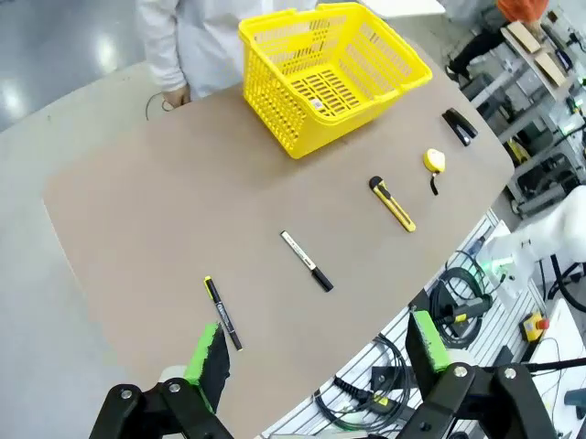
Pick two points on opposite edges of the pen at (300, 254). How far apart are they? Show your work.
True size: about 13.6 cm
Endpoints: (281, 232), (330, 289)
Size in pixels = sqrt((330 - 281)^2 + (289 - 232)^2) = 75 px
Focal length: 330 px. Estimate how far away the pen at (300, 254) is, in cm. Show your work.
Distance from the camera = focal length * true size / size in pixels = 330 * 13.6 / 75 = 59.8 cm
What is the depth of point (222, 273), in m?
0.551
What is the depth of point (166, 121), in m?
0.610
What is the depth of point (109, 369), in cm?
112.5
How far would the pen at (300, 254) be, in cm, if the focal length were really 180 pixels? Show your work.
Distance from the camera = focal length * true size / size in pixels = 180 * 13.6 / 75 = 32.6 cm
